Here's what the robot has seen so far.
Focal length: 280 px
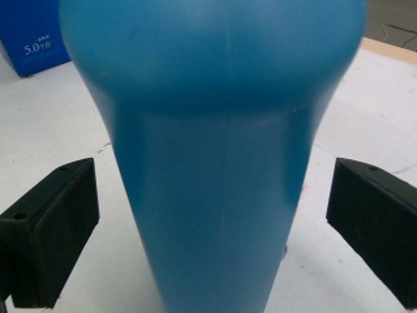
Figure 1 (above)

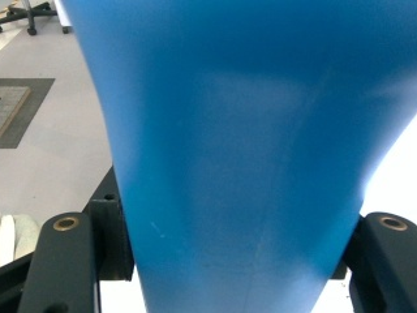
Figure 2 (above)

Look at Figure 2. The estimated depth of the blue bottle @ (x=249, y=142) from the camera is 0.047 meters.
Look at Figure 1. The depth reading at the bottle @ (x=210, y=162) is 0.044 meters.
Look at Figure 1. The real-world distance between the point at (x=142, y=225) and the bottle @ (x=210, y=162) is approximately 0.030 meters.
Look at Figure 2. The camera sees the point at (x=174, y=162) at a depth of 0.051 meters.
